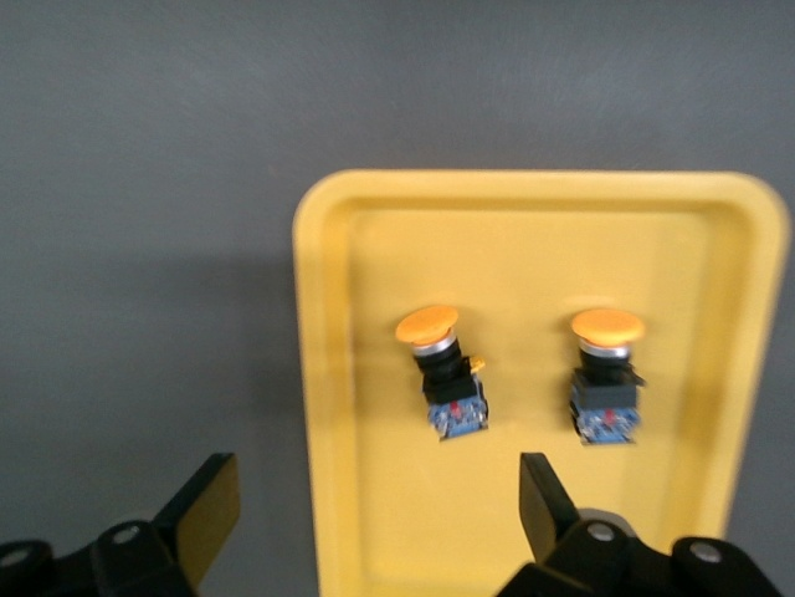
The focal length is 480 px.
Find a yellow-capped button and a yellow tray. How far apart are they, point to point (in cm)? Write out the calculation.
Yellow-capped button: at (609, 328), depth: about 27.2 cm
Yellow tray: at (523, 249), depth: about 29.3 cm
Offset across the image: about 6.4 cm
Depth offset = 29.3 - 27.2 = 2.1 cm
Distance = sqrt(offset across the image^2 + depth offset^2) = sqrt(6.4^2 + 2.1^2) = 6.7 cm
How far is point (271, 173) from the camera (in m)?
0.297
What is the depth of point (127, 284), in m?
0.326
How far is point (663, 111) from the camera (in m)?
0.267
